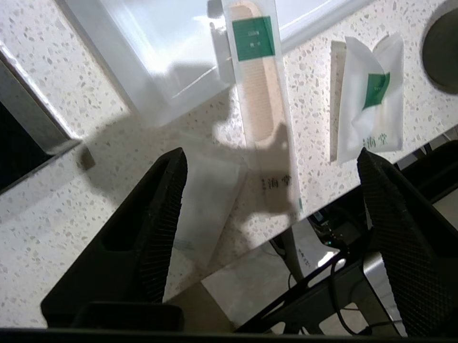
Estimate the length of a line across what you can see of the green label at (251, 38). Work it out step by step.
True span ≈ 2.8 cm
Edges: (235, 41), (272, 35)
Span in pixels = √((272 − 235)² + (41 − 35)²) = 37 px
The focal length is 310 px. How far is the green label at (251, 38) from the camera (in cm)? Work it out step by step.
Depth = focal length × true span ÷ span in pixels = 310 × 2.8 ÷ 37 = 23.5 cm
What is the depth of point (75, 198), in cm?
24.1
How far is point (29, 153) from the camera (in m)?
0.19
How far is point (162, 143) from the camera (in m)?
0.24
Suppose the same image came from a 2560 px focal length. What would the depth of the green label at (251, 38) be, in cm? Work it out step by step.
Depth = focal length × true span ÷ span in pixels = 2560 × 2.8 ÷ 37 = 193.7 cm
